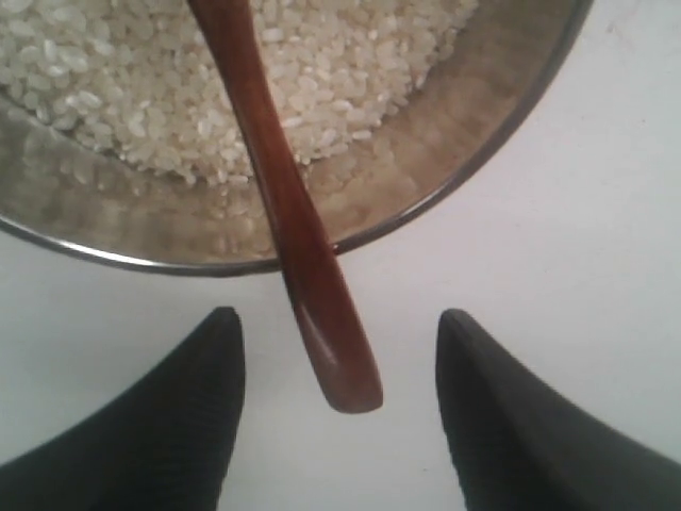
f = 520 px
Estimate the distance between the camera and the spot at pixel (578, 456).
6.6 centimeters
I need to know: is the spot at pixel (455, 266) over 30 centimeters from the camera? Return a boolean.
false
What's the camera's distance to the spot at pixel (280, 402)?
25.9 centimeters
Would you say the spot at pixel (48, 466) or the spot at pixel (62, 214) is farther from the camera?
the spot at pixel (62, 214)
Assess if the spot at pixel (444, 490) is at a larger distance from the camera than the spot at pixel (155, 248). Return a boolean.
true
